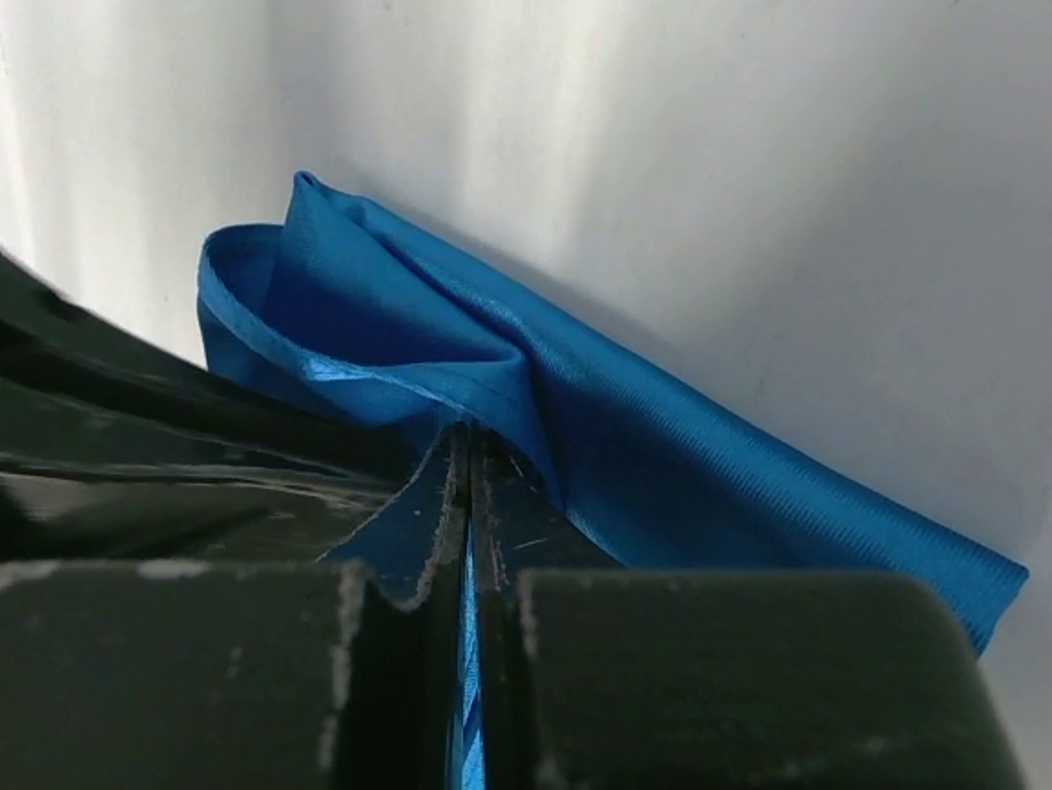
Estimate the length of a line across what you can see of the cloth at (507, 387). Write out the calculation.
Physical size ≈ 16.7 cm
Opposite edges: (205, 245), (997, 617)
Size in the image = √((997 − 205)² + (617 − 245)²) = 875 px
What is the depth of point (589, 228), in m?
0.13
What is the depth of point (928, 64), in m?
0.09
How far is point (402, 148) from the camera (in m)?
0.16
